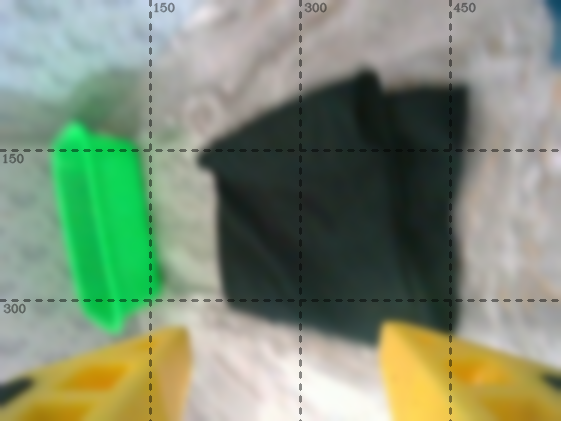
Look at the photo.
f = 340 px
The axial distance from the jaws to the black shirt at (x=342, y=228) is 7.1 in.
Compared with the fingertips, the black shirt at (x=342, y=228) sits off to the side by 1.9 in to the right.
